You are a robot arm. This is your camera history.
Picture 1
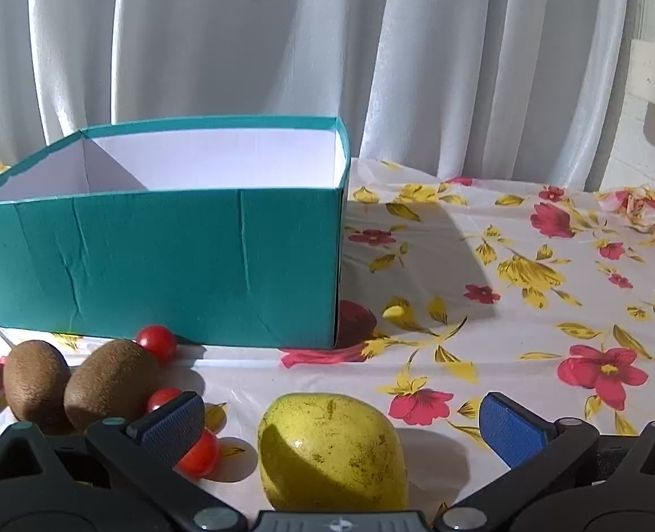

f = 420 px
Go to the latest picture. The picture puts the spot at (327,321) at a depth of 26.2 cm.
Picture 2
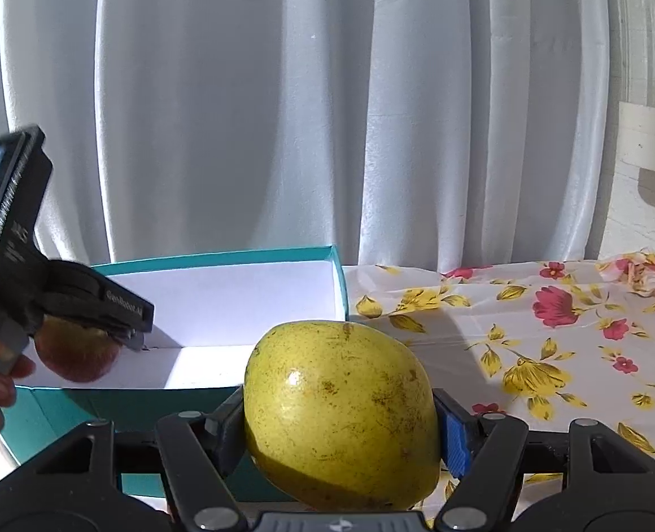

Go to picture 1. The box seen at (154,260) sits 23.7 cm from the camera.
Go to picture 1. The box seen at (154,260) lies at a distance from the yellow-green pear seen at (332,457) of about 15.8 cm.
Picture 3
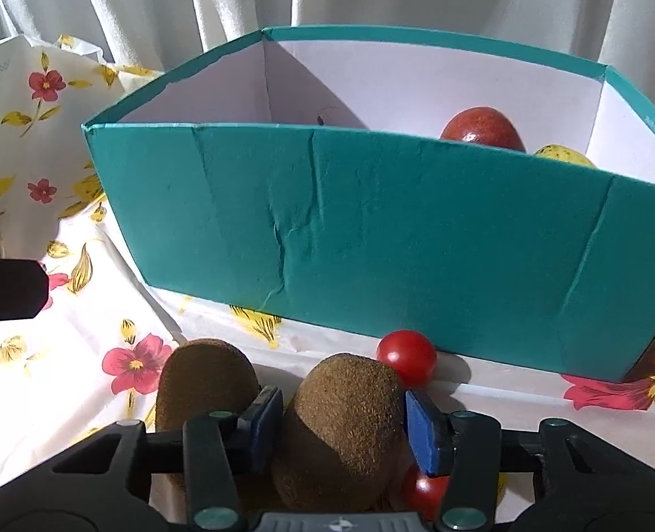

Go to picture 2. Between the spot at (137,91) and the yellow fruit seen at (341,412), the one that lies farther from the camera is the spot at (137,91).
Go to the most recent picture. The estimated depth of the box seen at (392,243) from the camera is 16.4 cm.
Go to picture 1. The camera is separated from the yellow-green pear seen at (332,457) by 14.5 cm.
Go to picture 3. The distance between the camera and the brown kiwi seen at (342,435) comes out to 11.6 cm.
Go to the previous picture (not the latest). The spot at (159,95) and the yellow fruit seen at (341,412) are 47.6 cm apart.
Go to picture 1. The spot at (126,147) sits 40.6 cm from the camera.
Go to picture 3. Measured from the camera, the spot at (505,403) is 17.4 cm away.
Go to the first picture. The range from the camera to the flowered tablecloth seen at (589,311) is 32.2 cm.
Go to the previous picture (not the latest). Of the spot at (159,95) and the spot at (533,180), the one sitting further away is the spot at (533,180).
